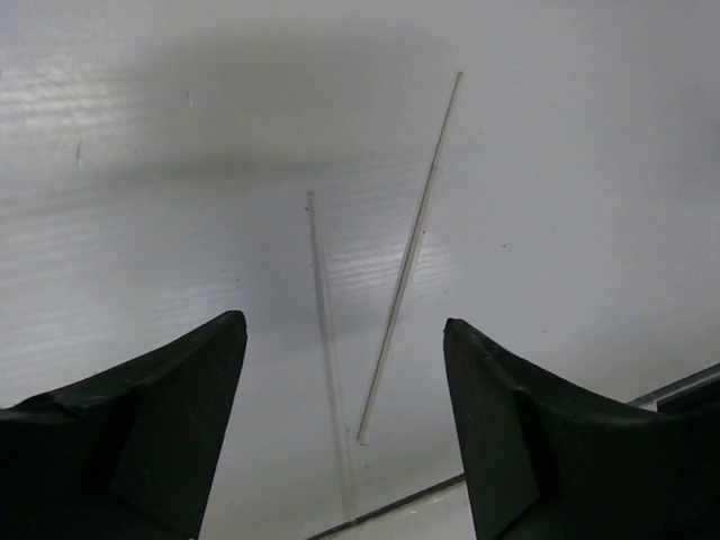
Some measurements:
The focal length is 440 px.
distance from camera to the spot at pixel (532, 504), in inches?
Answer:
I'd estimate 2.9 inches.
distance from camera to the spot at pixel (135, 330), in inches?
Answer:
I'd estimate 8.4 inches.
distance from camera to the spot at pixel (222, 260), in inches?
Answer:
I'd estimate 8.6 inches.
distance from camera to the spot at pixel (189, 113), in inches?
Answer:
I'd estimate 7.5 inches.
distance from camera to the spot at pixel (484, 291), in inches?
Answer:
I'd estimate 11.5 inches.
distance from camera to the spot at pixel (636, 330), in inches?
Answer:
I'd estimate 14.8 inches.
